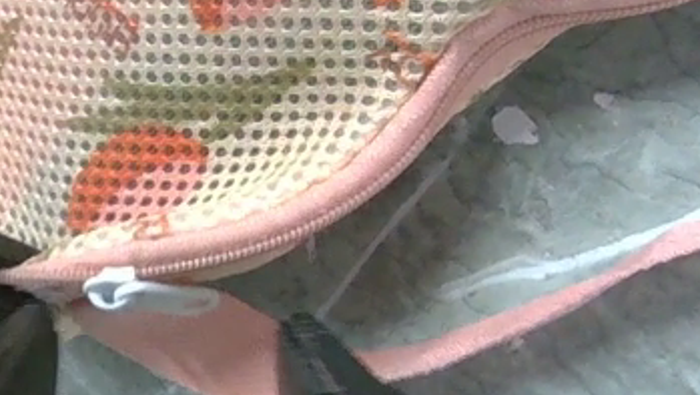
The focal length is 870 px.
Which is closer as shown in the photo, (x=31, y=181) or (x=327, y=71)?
(x=327, y=71)

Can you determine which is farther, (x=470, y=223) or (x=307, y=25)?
(x=470, y=223)

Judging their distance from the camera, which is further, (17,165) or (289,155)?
(17,165)

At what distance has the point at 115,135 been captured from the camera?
0.157 meters

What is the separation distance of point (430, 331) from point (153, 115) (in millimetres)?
65

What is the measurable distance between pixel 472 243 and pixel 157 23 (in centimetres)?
6.9

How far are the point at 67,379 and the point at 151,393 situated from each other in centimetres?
2.9

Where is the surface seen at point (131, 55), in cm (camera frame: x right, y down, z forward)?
(-4.0, -2.6, 15.4)

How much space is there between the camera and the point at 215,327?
16.2 cm

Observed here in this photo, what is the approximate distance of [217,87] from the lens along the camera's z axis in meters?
0.148

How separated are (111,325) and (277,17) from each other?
64 millimetres

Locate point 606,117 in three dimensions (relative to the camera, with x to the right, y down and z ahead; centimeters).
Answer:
(4.1, -1.3, 15.4)

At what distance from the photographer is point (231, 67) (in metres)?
0.146

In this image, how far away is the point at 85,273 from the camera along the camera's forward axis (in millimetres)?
141

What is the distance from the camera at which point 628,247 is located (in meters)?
0.151

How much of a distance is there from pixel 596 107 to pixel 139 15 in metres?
0.080

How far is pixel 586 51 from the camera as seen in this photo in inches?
6.15

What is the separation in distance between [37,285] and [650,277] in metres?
0.101

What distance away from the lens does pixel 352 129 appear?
0.138m

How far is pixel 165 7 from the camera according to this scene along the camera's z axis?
0.491ft

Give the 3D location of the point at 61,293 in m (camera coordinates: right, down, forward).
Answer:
(-0.050, 0.017, 0.145)
